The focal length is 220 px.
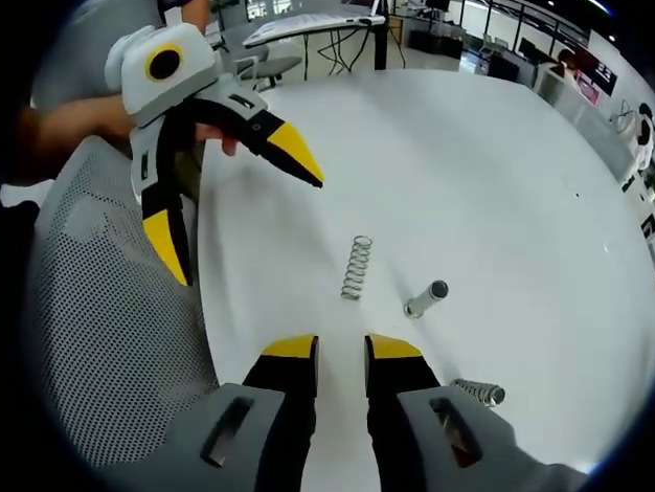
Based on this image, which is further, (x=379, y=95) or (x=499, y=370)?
(x=379, y=95)

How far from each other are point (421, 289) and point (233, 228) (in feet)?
0.624

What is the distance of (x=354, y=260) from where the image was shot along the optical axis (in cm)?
19.0

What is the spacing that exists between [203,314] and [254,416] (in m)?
0.160

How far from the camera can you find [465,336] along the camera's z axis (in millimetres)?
147

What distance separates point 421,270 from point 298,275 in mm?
106

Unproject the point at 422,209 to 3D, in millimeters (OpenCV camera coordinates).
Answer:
(96, -36, 209)

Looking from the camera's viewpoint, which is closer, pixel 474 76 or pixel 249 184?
pixel 249 184

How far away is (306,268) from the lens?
0.190 m

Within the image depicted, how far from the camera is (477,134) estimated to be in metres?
0.274

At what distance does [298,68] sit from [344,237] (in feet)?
8.859

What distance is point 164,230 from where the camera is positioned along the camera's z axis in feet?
0.348

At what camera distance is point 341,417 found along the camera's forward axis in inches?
5.09

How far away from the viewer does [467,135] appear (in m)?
0.272

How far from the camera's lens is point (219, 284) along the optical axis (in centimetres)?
19.0

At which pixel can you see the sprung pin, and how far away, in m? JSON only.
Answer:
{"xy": [479, 393], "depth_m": 0.092}

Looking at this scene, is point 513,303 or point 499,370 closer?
point 499,370

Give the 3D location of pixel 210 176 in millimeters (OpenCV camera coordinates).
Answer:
(-161, -95, 265)
